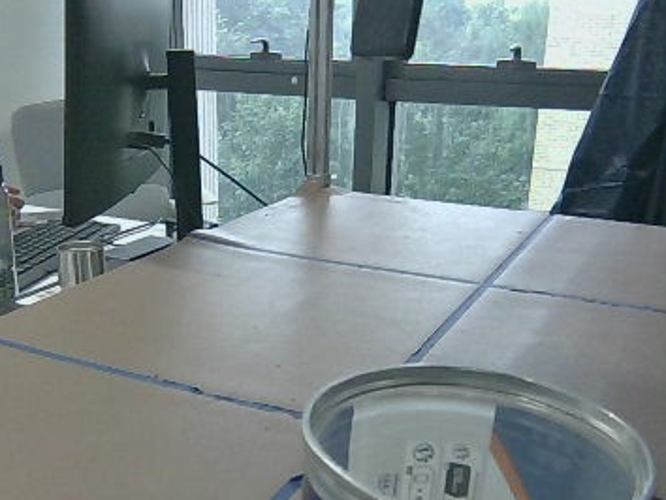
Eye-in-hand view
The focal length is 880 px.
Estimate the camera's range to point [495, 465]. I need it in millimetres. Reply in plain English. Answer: Looking through the camera, point [495, 465] is about 227 mm away.
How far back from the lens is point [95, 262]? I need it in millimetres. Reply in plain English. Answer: From the lens, point [95, 262] is about 1045 mm away.
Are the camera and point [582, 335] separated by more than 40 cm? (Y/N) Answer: Y
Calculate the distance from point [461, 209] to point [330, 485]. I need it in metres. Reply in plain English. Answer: Point [461, 209] and point [330, 485] are 1.243 m apart.
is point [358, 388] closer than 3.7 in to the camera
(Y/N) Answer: N
